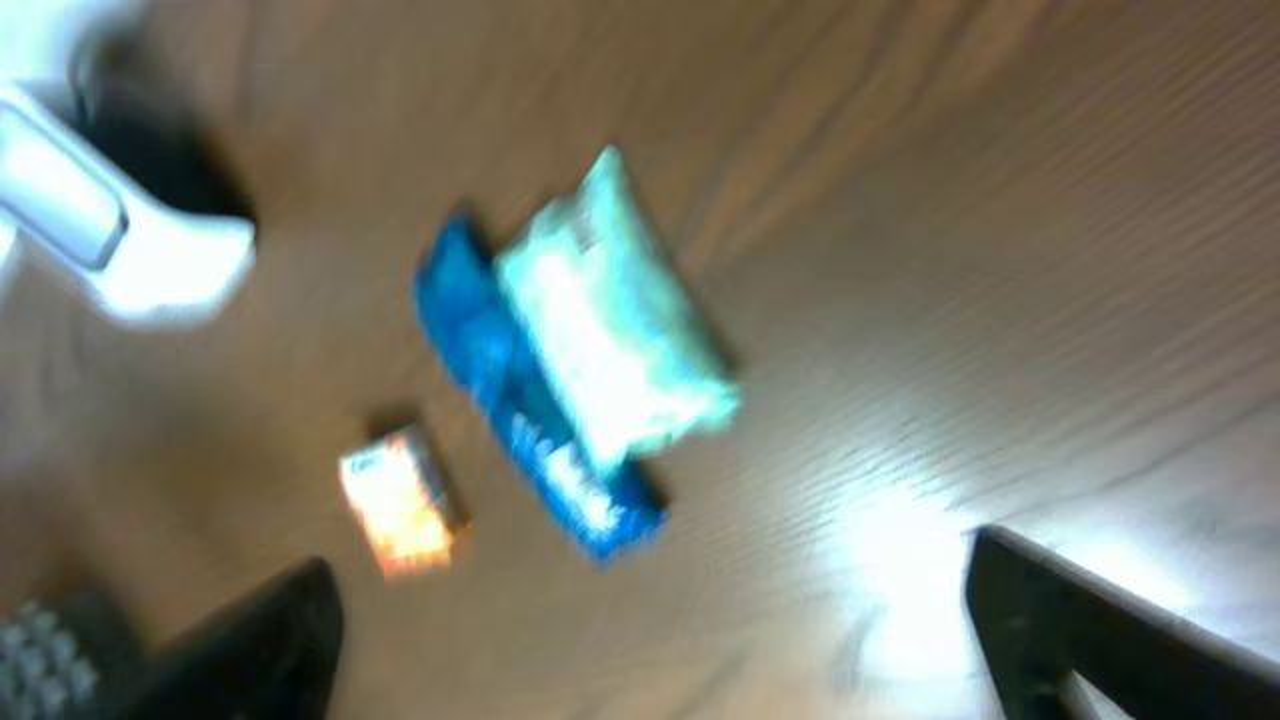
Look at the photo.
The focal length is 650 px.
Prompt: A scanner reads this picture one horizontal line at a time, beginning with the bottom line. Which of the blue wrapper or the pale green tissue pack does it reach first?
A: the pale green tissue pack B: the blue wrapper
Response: B: the blue wrapper

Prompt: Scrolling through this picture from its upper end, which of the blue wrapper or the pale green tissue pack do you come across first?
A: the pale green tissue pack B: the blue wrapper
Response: A: the pale green tissue pack

